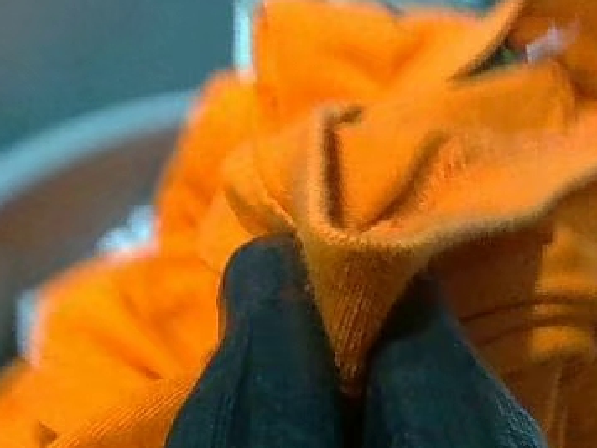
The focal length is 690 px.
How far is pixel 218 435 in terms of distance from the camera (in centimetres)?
6.1

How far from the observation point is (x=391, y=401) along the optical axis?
6.3cm

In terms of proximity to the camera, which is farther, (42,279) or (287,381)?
(42,279)

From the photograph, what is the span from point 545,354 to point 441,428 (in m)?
0.050

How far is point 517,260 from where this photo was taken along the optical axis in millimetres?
103

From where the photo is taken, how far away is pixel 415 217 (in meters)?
0.083

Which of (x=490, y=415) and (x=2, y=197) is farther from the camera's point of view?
(x=2, y=197)

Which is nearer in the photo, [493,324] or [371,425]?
[371,425]

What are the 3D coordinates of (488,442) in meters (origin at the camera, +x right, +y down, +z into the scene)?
(0.017, 0.019, 0.060)

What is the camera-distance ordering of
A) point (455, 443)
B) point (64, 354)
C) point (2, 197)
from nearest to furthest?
1. point (455, 443)
2. point (64, 354)
3. point (2, 197)

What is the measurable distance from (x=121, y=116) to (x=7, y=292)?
0.084 metres

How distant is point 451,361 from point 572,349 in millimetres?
50

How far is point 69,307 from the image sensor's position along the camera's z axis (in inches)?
8.09

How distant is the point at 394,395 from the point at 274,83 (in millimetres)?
197

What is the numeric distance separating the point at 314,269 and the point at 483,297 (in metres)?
0.039

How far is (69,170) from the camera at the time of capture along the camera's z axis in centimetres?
26.9

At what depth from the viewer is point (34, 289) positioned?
0.904 feet

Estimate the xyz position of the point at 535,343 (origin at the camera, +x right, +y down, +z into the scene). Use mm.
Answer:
(36, 18, 104)

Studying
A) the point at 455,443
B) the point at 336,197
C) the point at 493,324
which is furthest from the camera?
the point at 493,324

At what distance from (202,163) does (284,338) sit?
0.658 ft

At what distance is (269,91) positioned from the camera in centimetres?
25.0

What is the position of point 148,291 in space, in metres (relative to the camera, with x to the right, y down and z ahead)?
(-0.046, 0.021, 0.206)

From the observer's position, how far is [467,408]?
0.062 m
